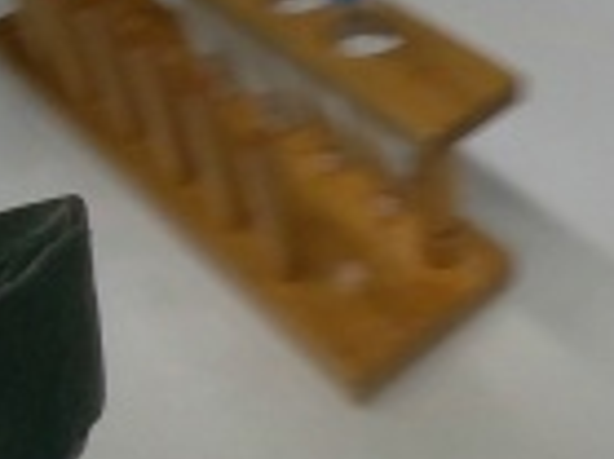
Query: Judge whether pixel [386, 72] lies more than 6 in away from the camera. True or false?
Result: true
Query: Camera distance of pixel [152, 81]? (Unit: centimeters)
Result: 30.3 cm
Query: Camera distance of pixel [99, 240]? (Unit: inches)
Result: 13.6 in
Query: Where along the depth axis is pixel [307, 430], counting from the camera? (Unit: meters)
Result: 0.282 m
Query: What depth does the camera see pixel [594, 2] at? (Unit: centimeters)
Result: 40.8 cm
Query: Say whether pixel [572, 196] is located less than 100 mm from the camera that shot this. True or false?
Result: false
